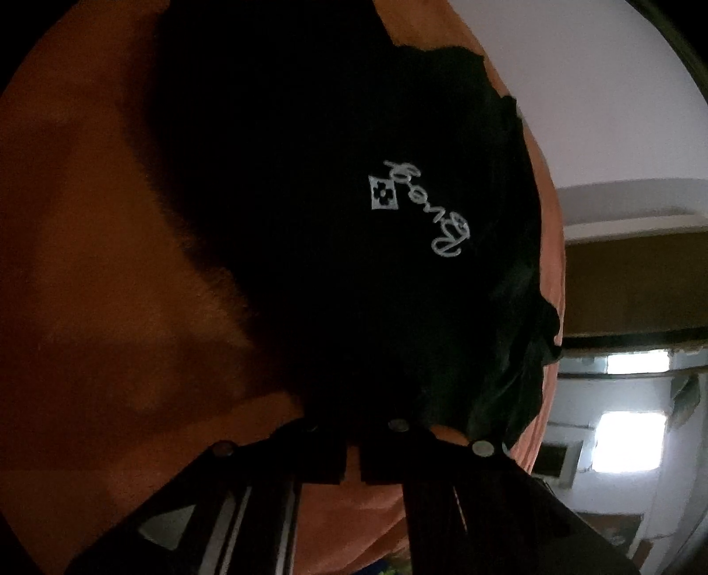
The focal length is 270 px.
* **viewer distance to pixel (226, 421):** 10.2 centimeters.
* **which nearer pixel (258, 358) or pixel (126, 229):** Pixel (126, 229).
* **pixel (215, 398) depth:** 10.0 centimeters.
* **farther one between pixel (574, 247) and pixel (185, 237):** Pixel (574, 247).
